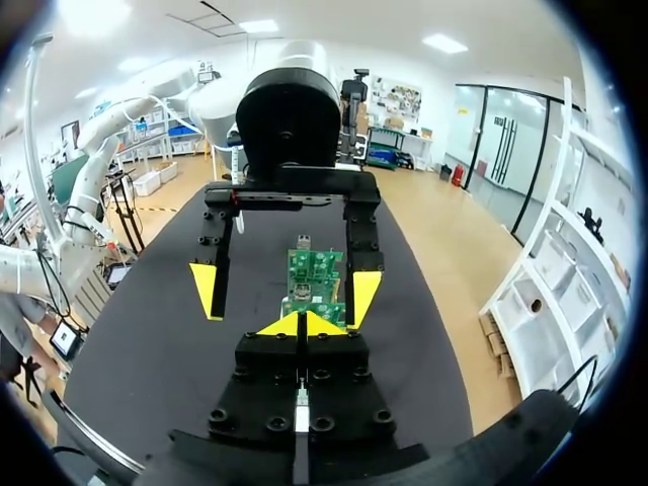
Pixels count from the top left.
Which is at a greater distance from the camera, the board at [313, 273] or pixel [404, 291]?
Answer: Pixel [404, 291]
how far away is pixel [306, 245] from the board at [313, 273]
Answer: 4 cm
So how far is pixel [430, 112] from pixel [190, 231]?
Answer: 472 cm
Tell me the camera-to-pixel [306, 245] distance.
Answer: 25 cm
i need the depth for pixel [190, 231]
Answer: 51 cm
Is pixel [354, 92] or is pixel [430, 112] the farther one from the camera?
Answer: Pixel [430, 112]
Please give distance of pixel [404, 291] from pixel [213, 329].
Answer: 36 cm
